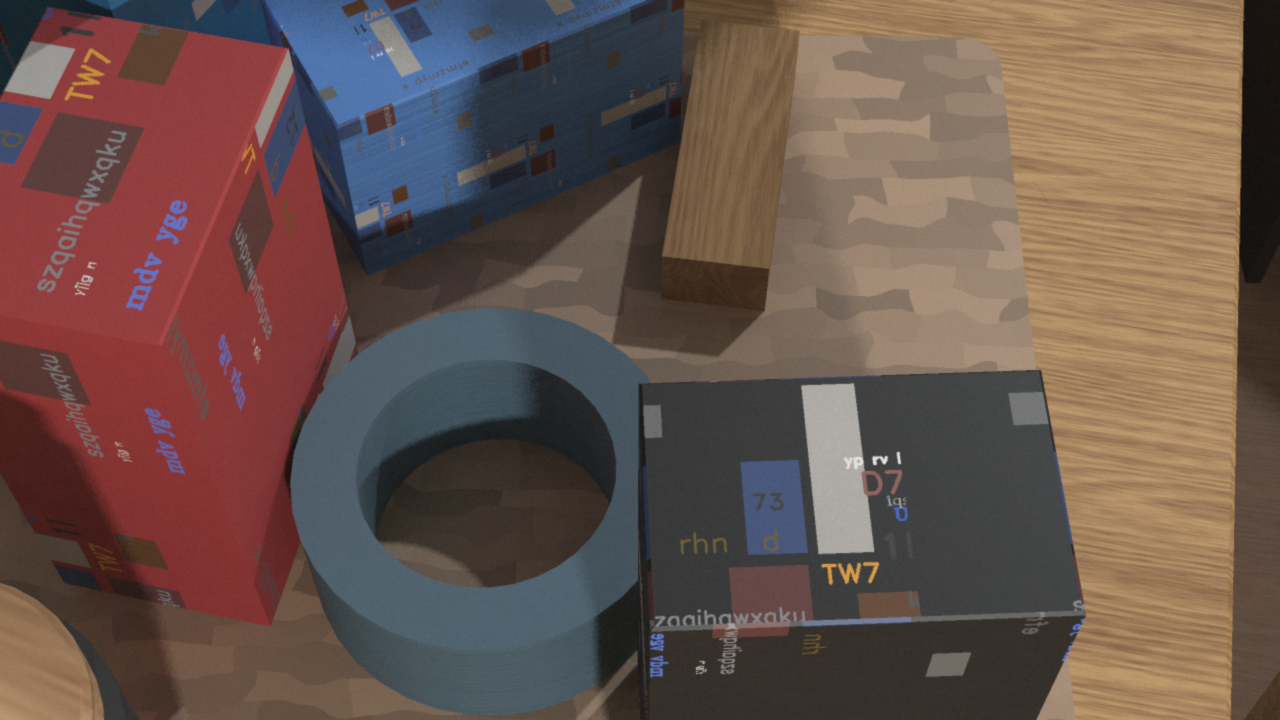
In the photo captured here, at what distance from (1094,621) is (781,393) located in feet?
0.640

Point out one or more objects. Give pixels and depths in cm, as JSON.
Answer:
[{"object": "block", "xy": [730, 166], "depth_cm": 64.1}]

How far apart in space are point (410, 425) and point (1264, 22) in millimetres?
1339

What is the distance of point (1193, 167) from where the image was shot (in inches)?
26.50

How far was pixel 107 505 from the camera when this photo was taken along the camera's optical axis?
526 millimetres

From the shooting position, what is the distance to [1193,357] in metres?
0.630

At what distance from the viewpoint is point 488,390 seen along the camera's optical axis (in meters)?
0.586

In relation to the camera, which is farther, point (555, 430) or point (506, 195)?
point (506, 195)

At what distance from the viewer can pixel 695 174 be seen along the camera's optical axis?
639 mm

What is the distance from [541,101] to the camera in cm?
61.9

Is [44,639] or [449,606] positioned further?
[449,606]

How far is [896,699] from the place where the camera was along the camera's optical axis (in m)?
0.439

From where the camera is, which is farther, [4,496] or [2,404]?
[4,496]

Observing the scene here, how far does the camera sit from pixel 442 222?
2.110 feet

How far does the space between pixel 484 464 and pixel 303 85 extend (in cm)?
13.4

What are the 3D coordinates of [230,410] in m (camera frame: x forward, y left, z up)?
(0.501, 0.109, -0.013)

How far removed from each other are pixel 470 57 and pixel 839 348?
155 mm

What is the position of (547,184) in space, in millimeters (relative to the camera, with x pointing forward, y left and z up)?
(657, 32, 61)
